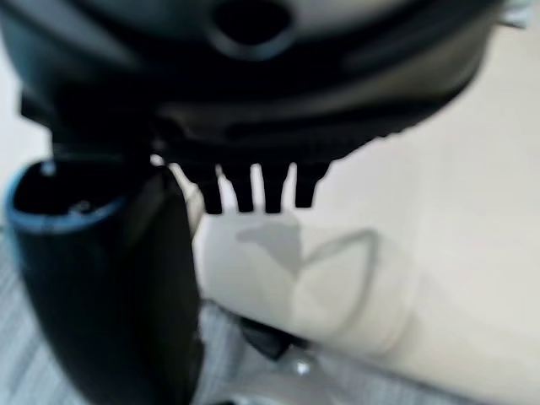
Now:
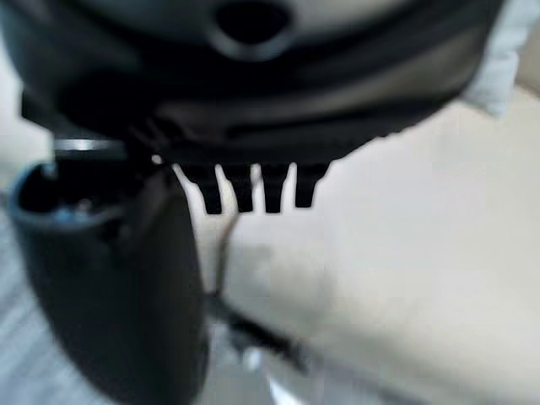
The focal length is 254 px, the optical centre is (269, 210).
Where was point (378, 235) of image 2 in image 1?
[356, 226]
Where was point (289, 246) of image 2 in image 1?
[248, 257]
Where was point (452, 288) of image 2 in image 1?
[460, 283]
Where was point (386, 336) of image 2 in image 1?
[377, 348]
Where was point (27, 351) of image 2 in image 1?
hidden
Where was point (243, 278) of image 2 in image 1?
[210, 295]
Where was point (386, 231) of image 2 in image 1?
[367, 218]
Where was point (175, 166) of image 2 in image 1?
on the gripper
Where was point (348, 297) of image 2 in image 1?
[323, 308]
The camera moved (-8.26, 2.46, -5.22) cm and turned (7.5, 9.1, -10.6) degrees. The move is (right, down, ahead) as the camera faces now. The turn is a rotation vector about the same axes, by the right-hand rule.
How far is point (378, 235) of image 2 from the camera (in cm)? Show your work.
In image 1: (356, 226)
Lens distortion: small
Without the rotation = (356, 226) rotated by (-7.5, -9.1, 10.6) degrees = (307, 270)
Shift in x = 307 - 378 = -71 px
Pixels from centre = 307 - 269 = 38 px
Depth = (focal length · move right - pixels from centre · move ahead) / shift = (254 · (-8.26) - 38 · (-5.22)) / (-71) = (-2098.04 - (-198.36)) / (-71) = -1899.68 / (-71) = 26.8 cm
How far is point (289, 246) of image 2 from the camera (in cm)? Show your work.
In image 1: (248, 257)
Lens distortion: small
Without the rotation = (248, 257) rotated by (-7.5, -9.1, 10.6) degrees = (193, 285)
Shift in x = 193 - 289 = -96 px
Pixels from centre = 193 - 269 = -76 px
Depth = (focal length · move right - pixels from centre · move ahead) / shift = (254 · (-8.26) - (-76) · (-5.22)) / (-96) = (-2098.04 - 396.72) / (-96) = -2494.76 / (-96) = 26.0 cm
